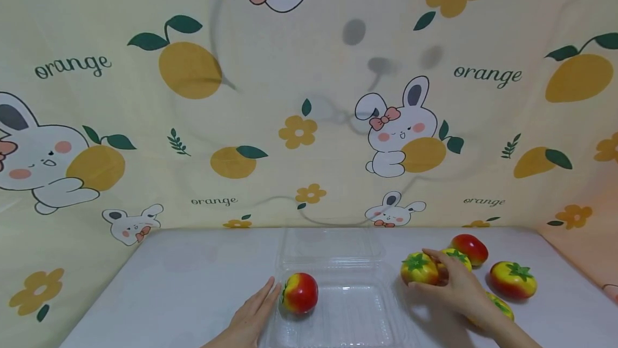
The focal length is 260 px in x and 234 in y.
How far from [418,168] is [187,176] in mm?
471

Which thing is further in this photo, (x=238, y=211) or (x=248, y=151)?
(x=238, y=211)

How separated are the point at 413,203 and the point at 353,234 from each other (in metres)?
0.165

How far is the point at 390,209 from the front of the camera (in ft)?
2.090

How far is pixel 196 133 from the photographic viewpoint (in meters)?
0.454

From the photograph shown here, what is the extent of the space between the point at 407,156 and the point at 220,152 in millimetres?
363

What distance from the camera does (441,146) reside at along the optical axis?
0.489m

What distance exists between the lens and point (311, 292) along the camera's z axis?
45.5cm

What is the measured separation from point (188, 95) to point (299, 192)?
31.0 cm

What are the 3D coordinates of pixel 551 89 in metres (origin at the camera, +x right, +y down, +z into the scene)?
(0.408, -0.157, 0.423)

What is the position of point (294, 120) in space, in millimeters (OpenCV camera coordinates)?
(-26, -103, 449)

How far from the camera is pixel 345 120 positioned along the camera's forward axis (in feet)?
1.522

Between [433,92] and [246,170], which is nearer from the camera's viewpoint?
[433,92]

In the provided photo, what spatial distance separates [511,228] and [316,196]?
52.7cm

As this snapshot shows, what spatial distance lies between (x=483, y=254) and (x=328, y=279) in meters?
0.337

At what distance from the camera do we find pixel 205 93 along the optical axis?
40.5 centimetres

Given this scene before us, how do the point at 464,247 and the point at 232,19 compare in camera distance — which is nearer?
the point at 232,19

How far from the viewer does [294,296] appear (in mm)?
443

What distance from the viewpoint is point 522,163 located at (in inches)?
20.78

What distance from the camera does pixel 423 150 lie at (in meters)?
0.496

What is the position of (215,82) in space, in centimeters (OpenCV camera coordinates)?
(-14.3, -15.6, 39.8)

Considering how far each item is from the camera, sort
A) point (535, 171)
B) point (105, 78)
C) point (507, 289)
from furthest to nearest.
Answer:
1. point (535, 171)
2. point (507, 289)
3. point (105, 78)

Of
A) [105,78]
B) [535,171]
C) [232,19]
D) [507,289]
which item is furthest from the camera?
[535,171]
